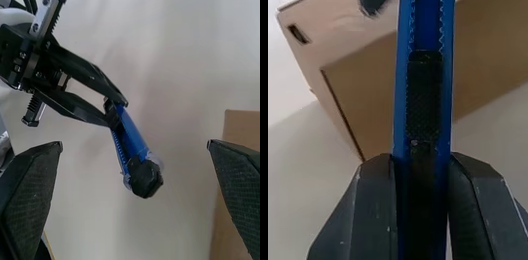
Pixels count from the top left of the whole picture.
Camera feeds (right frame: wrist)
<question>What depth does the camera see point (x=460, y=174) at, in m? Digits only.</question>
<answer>0.08</answer>
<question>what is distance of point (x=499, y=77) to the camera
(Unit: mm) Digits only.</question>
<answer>192</answer>
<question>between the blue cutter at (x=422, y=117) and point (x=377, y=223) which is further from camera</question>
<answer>blue cutter at (x=422, y=117)</answer>
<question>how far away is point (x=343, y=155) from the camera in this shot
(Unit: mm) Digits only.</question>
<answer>196</answer>
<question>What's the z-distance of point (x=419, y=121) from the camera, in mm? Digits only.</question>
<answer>90</answer>
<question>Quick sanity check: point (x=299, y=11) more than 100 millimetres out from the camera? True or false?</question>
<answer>true</answer>
